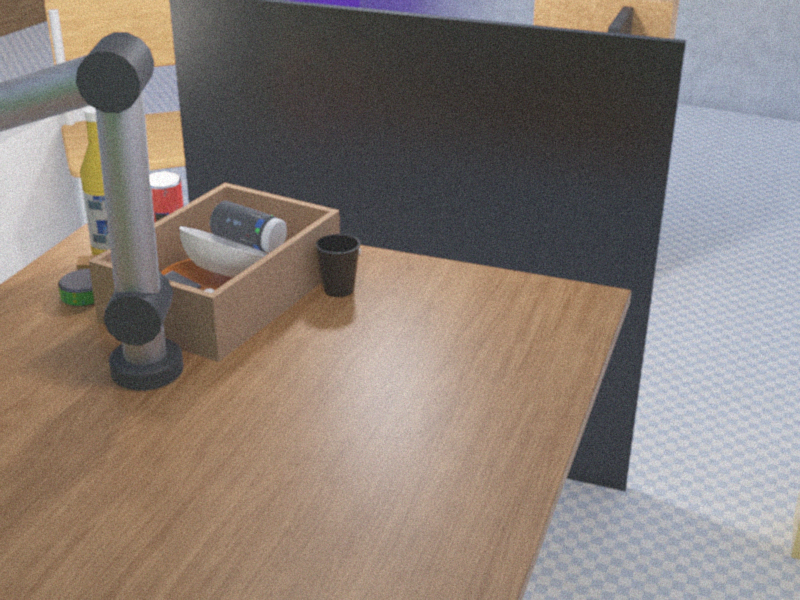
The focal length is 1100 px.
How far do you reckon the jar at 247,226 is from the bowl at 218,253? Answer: 0.3 feet
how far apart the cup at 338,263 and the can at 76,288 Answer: 1.5 feet
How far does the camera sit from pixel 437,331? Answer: 6.2 feet
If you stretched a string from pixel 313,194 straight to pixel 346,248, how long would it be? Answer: 1.8 feet
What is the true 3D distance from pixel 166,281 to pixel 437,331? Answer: 1.5 feet
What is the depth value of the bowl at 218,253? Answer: 6.1 feet
